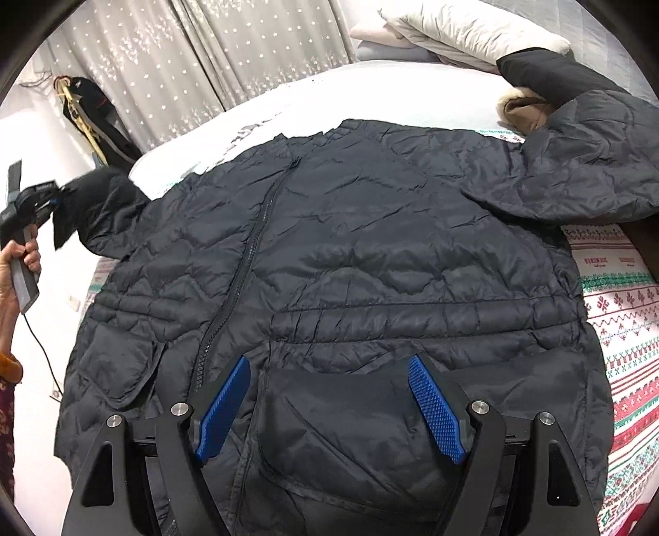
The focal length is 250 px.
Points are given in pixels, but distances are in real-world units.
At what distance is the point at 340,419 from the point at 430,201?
0.660 feet

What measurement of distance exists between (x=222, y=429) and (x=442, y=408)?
79 mm

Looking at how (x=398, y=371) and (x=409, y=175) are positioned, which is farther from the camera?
(x=409, y=175)

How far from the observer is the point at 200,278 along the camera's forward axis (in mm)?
227

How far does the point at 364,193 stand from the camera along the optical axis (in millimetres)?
247

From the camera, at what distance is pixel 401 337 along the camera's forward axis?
0.531 feet

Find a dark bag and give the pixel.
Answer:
(90, 115)

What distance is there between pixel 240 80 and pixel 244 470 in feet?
7.221

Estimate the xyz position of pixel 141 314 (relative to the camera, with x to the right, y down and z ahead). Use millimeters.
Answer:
(-204, 28, 217)

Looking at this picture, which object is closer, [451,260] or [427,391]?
[427,391]

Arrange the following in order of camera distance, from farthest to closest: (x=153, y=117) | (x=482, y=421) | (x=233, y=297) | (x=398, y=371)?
(x=153, y=117), (x=233, y=297), (x=398, y=371), (x=482, y=421)

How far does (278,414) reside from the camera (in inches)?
5.06

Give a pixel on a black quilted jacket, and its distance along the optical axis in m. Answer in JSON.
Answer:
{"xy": [370, 247], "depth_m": 0.201}

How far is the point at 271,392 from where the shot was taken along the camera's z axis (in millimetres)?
141

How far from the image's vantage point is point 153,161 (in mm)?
715

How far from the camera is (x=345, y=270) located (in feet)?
0.648

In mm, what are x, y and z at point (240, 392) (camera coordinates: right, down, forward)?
(-40, 45, 100)

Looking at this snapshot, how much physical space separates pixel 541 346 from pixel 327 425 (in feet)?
0.493

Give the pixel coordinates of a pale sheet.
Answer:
[370, 90]

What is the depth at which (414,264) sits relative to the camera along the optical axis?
184mm

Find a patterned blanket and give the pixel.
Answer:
(618, 309)
